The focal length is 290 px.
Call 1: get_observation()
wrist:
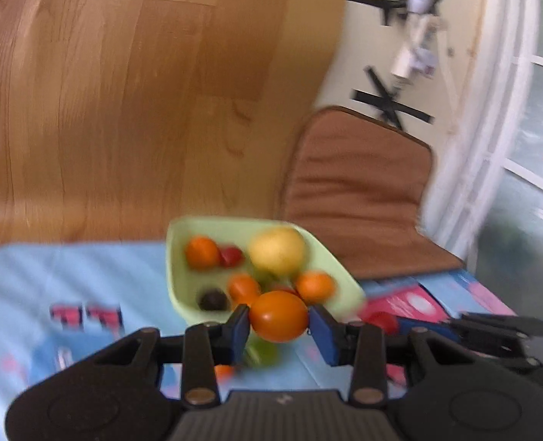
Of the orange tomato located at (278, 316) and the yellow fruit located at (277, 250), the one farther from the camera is the yellow fruit.
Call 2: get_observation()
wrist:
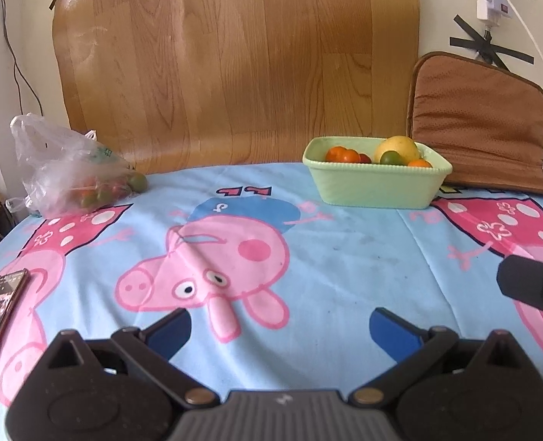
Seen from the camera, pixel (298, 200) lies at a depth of 340 mm.
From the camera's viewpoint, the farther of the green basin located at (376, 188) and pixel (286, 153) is pixel (286, 153).
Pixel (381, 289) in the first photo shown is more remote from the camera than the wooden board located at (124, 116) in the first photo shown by 51 mm.
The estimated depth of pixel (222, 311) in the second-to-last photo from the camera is 244 mm.
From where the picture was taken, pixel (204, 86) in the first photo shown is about 327 mm away.
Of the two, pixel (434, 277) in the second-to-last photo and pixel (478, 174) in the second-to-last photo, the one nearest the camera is pixel (434, 277) in the second-to-last photo.
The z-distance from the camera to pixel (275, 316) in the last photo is 183 mm.
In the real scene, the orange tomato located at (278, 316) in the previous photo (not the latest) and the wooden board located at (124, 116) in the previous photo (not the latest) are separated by 311 mm, point to point.
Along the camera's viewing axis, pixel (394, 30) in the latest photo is 378 mm out.
